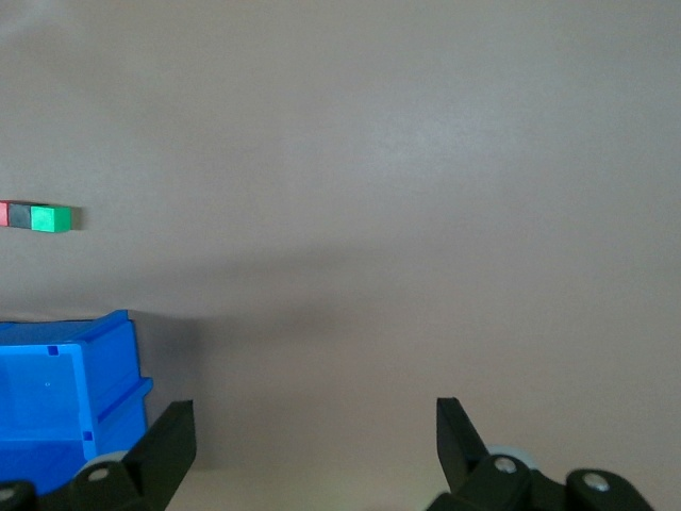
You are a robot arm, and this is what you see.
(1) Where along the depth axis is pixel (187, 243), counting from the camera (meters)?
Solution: Its depth is about 0.624 m.
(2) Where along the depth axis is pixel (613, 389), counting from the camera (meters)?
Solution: Its depth is about 0.621 m.
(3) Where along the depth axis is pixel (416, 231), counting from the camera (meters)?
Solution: Its depth is about 0.601 m.
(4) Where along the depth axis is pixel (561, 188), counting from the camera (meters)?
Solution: Its depth is about 0.579 m.
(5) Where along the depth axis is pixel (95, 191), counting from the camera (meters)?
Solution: Its depth is about 0.619 m.
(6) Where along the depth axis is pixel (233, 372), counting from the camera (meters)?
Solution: Its depth is about 0.655 m.
